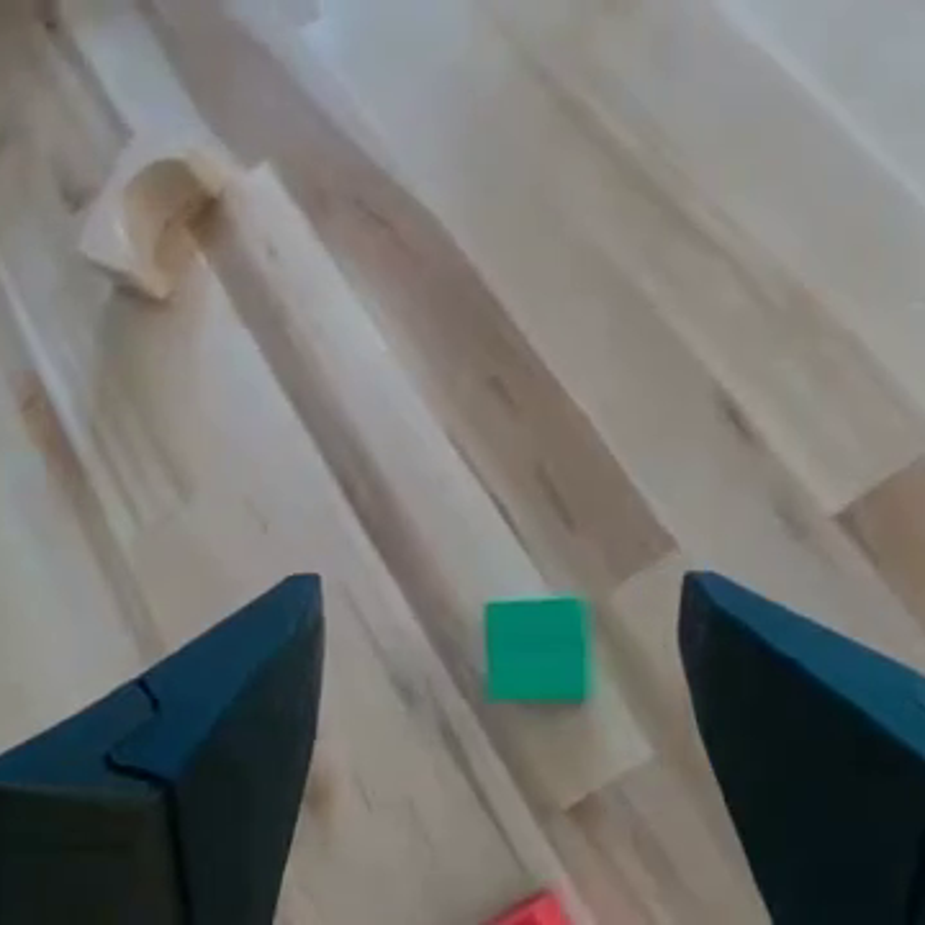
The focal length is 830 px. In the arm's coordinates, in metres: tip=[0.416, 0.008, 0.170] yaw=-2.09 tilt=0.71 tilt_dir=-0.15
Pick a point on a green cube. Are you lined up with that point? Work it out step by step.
Green cube: pixel (533, 651)
Where the gripper would land if it went straight down: (624, 671)
Error right in the picture ≈ -0.024 m
Error up in the picture ≈ 0.005 m
Picture right, in the arm's axes = (cos(yaw), sin(yaw)) = (cos(-2.09), sin(-2.09)) = (-0.496, -0.868)
Picture up, in the arm's axes = (-sin(yaw), cos(yaw)) = (0.868, -0.496)
Move = error right · picture right + error up · picture up = -0.024 · (-0.496, -0.868) + 0.005 · (0.868, -0.496) = (0.016, 0.018) m
New position = tip + move = (0.416, 0.008) + (0.016, 0.018) = (0.432, 0.026) m
Length of the move = √(0.016² + 0.018²) = 0.024 m
Lined up (within 0.02 m)? 0.024 ≥ 0.02, so no
